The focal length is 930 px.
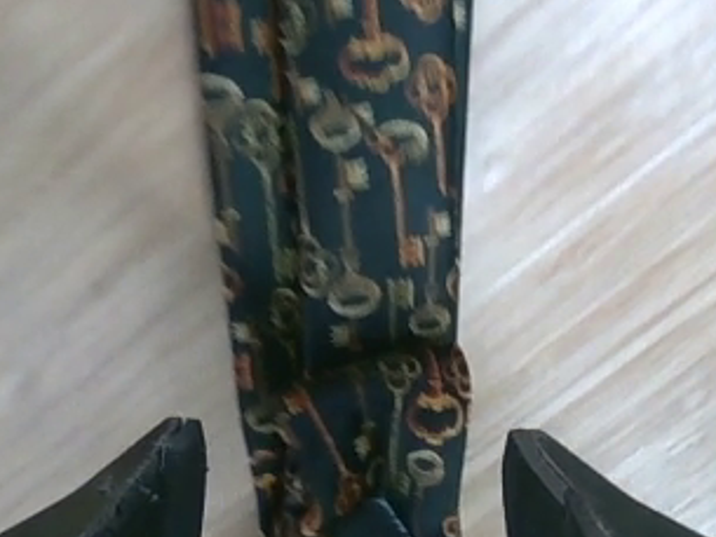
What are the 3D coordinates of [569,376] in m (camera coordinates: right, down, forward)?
(0.050, 0.026, 0.215)

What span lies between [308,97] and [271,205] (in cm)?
2.4

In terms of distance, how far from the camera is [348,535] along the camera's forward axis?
0.19 m

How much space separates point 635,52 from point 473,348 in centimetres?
7.2

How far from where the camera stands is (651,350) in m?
0.22

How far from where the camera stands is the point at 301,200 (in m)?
0.18

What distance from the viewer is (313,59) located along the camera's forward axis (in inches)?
6.68

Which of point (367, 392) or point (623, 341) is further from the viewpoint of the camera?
point (623, 341)

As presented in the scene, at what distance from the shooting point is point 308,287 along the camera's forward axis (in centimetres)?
18.5

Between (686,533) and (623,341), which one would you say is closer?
(686,533)

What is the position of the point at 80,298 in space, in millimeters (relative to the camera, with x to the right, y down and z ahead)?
(-57, 7, 192)

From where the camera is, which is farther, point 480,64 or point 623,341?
point 623,341

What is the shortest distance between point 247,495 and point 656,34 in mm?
136

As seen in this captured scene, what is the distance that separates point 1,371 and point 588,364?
0.13 m

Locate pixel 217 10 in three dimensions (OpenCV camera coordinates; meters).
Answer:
(-0.026, -0.047, 0.172)

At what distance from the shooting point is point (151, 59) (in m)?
0.18

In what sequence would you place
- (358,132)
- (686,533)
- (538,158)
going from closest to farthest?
(686,533), (358,132), (538,158)

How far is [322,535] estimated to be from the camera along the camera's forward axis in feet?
0.63

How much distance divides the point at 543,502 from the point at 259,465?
0.329 feet

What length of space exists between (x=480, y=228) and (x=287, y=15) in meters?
0.06

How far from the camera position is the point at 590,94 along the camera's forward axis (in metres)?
0.19

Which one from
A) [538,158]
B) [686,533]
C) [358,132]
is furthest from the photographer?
[538,158]

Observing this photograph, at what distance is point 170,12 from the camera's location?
176mm
